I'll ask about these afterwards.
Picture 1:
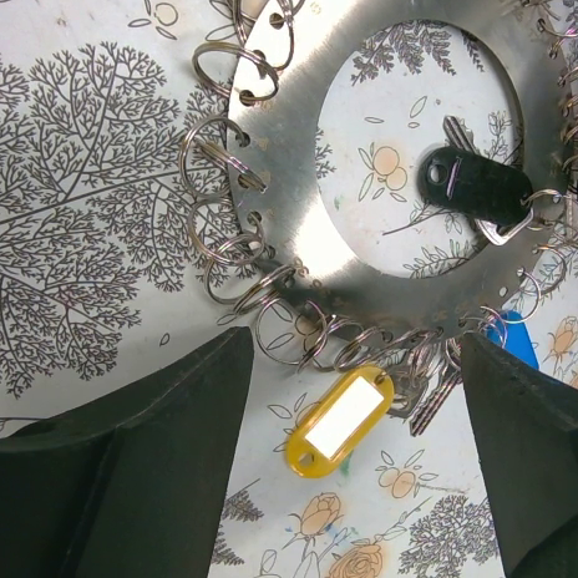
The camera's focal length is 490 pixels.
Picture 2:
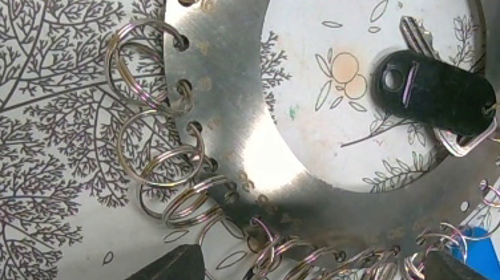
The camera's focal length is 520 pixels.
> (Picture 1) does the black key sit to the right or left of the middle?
Right.
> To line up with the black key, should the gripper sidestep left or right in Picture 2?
Right.
